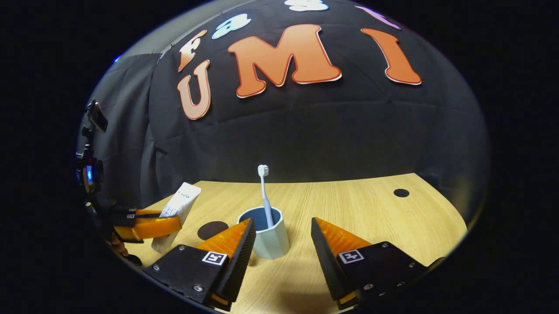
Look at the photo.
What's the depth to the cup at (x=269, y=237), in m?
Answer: 0.173m
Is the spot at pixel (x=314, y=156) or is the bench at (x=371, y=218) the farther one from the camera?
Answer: The spot at pixel (x=314, y=156)
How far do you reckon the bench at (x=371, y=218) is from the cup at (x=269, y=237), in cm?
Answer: 23.2cm
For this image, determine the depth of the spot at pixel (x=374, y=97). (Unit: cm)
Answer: 30.6cm
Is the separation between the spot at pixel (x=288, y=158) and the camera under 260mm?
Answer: No
